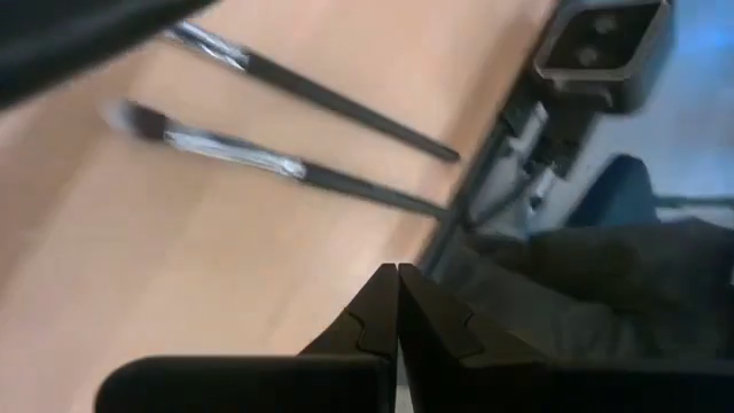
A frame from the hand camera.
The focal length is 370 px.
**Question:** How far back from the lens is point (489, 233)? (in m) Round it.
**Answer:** I'd say 0.20 m.

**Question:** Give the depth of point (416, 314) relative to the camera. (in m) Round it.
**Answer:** Roughly 0.08 m.

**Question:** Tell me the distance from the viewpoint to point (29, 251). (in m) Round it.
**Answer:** Depth: 0.09 m.

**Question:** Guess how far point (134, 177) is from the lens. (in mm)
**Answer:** It's 101 mm away.

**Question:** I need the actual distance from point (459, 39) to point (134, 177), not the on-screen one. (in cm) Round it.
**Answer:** I'd say 14 cm.

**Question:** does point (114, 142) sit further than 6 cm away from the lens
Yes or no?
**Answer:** yes

